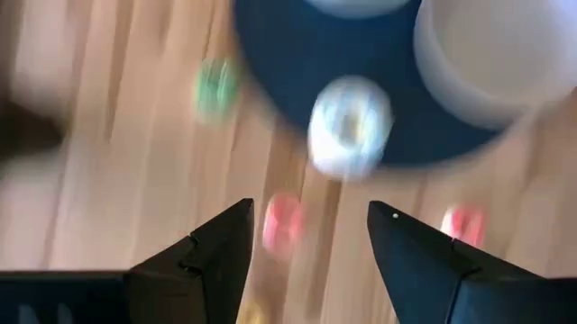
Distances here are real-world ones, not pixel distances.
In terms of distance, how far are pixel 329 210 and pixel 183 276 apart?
0.969 ft

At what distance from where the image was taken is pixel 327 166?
1.114 feet

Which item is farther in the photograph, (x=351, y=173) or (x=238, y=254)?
(x=351, y=173)

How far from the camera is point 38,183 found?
0.323 m

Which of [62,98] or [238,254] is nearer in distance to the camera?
[238,254]

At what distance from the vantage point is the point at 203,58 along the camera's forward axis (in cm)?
33.7

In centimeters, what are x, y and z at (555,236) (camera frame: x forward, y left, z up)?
(35.5, -32.5, -8.7)

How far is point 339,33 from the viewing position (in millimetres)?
343

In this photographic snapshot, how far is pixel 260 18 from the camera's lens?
339mm

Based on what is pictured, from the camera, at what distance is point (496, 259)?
0.216 ft

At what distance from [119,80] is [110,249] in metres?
0.193

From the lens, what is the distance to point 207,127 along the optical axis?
0.336m

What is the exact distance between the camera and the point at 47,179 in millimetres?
324

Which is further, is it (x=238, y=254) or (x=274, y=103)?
(x=274, y=103)

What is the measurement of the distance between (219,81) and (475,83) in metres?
0.302

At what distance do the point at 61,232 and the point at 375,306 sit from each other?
36.8 centimetres

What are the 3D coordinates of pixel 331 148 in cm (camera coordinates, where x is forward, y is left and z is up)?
(31.2, -4.3, 1.7)
